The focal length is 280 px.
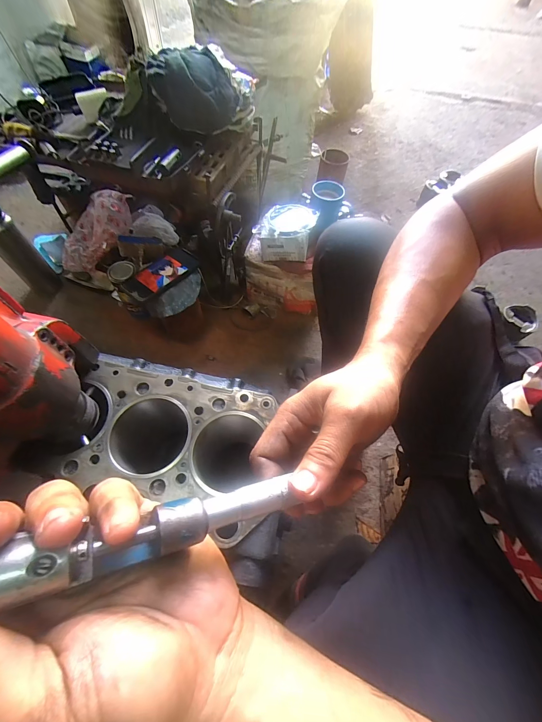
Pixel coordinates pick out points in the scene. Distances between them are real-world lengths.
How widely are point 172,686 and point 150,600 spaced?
33 millimetres

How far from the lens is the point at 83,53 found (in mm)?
1267

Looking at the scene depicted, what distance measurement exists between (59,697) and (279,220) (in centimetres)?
71.3

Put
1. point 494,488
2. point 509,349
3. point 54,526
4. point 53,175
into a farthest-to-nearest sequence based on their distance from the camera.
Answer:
point 53,175
point 509,349
point 494,488
point 54,526

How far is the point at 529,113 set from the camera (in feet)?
5.08

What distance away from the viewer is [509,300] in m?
0.93

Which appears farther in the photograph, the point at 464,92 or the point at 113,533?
the point at 464,92

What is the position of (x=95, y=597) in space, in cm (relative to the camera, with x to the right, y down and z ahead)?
(-7.9, 10.7, 12.9)

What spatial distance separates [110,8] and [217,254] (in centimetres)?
54.9

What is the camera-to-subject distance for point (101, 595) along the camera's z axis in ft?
0.43

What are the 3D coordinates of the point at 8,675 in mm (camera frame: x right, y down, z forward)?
(-82, 99, 89)

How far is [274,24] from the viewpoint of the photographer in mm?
694

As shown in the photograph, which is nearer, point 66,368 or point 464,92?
point 66,368

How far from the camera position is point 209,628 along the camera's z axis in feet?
0.42

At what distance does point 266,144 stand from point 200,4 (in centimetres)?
32.5

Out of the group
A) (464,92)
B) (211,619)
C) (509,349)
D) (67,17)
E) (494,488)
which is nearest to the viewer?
(211,619)

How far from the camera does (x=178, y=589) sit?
13.3cm

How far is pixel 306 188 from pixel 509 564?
47.17 inches

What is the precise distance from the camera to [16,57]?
1.13 metres

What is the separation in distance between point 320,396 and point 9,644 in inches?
6.76

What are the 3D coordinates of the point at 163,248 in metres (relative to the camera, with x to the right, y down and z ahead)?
(-0.262, -0.273, 0.690)

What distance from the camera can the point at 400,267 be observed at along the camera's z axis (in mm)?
277
